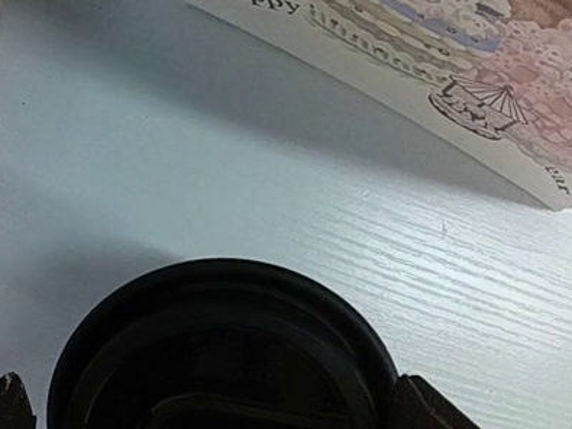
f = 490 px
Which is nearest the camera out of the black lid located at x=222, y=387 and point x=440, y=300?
The black lid located at x=222, y=387
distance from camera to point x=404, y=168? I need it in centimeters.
21.3cm
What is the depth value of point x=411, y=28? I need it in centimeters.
15.2cm
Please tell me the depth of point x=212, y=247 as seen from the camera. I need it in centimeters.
20.5cm
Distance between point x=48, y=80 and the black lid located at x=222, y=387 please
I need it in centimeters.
17.5cm
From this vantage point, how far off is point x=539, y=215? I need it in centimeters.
21.7cm
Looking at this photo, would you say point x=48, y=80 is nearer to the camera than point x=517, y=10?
Nope
